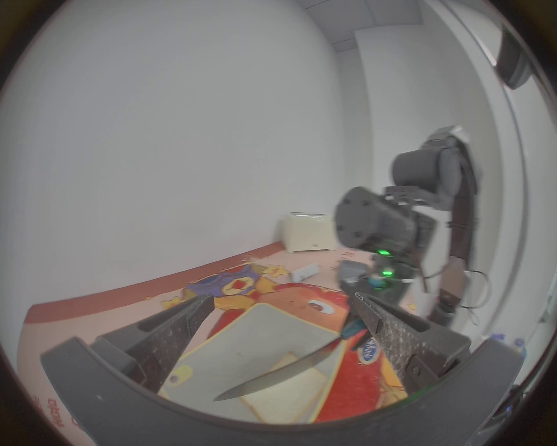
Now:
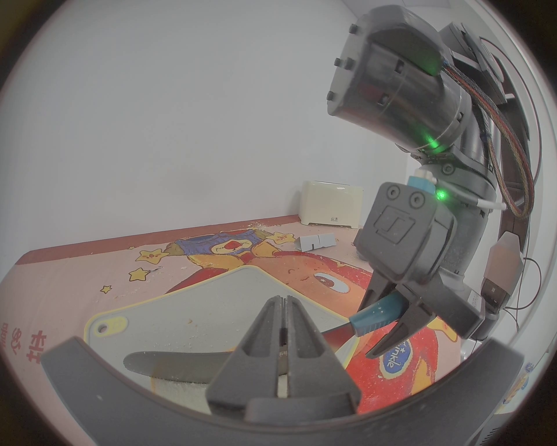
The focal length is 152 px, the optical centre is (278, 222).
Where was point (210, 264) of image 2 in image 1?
[229, 306]
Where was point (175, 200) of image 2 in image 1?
[176, 246]
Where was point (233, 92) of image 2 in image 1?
[221, 137]
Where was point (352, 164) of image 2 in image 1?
[325, 186]
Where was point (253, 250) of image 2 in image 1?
[256, 287]
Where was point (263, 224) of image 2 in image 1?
[255, 257]
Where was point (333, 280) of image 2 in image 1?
[322, 305]
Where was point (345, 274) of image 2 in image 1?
[329, 298]
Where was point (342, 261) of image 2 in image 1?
[326, 286]
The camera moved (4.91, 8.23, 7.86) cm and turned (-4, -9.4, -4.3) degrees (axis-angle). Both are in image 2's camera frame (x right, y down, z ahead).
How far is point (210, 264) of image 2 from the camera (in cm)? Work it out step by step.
Same point in image 1: (229, 306)
Lens distortion: too large to triangulate
Depth by eye ≈ 24.7 cm
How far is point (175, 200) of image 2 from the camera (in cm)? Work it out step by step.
Same point in image 1: (176, 246)
Lens distortion: too large to triangulate
Depth by eye ≈ 36.8 cm
